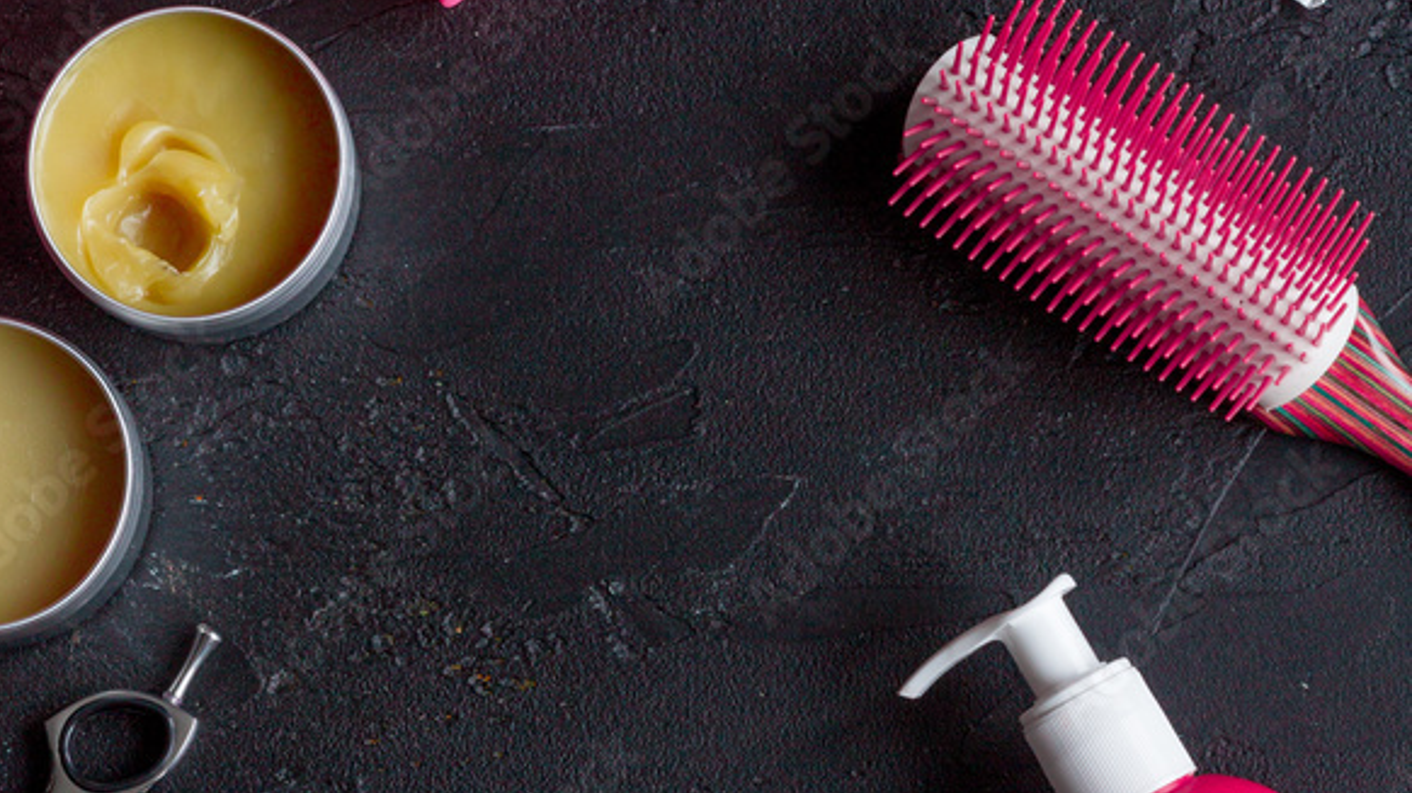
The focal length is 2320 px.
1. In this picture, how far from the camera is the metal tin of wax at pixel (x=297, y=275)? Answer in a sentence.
The distance from the camera to the metal tin of wax at pixel (x=297, y=275) is 44.6 centimetres.
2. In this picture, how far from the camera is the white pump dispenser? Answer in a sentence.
The distance from the camera to the white pump dispenser is 43.0 centimetres.
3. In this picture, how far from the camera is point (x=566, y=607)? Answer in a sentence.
The distance from the camera to point (x=566, y=607) is 47.0 centimetres.
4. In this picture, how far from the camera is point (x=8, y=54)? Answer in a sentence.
The distance from the camera to point (x=8, y=54) is 47.8 centimetres.
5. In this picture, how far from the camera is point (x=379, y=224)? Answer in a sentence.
The distance from the camera to point (x=379, y=224) is 47.5 centimetres.
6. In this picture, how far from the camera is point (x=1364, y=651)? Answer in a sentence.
The distance from the camera to point (x=1364, y=651) is 46.9 centimetres.
